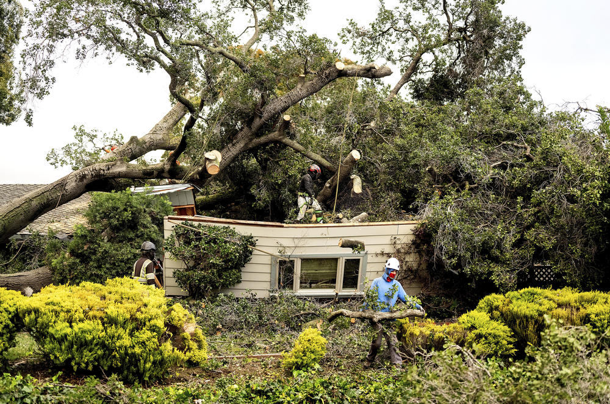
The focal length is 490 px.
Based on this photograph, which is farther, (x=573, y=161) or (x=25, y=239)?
(x=25, y=239)

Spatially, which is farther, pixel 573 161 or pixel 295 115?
pixel 295 115

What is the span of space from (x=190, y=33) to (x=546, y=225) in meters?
10.5

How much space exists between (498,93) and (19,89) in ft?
48.8

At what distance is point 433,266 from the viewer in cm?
1187

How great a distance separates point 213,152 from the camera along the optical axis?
1400 centimetres

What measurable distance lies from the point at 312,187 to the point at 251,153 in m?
3.12

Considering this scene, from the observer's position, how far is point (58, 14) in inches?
510

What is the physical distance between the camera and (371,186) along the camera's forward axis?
1541 cm

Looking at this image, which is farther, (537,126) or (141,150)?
(141,150)

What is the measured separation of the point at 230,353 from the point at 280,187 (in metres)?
7.47

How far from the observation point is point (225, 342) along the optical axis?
8898 millimetres

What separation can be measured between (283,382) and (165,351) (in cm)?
165

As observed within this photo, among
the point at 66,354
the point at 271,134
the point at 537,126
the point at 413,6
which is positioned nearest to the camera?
the point at 66,354

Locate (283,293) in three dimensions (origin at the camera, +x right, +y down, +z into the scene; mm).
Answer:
(-487, 2115, 11305)

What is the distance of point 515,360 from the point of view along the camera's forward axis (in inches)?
312

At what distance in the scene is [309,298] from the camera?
11336 mm

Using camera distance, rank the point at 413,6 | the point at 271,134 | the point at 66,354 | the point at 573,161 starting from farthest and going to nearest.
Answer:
the point at 413,6 → the point at 271,134 → the point at 573,161 → the point at 66,354

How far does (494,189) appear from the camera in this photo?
11.9 m

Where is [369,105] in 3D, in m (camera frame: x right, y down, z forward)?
(2.17, -3.22, 16.33)

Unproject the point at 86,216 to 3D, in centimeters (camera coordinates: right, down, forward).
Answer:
(-557, 37, 1246)

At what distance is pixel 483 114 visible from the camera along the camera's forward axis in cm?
1356

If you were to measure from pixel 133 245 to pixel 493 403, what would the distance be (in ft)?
31.9
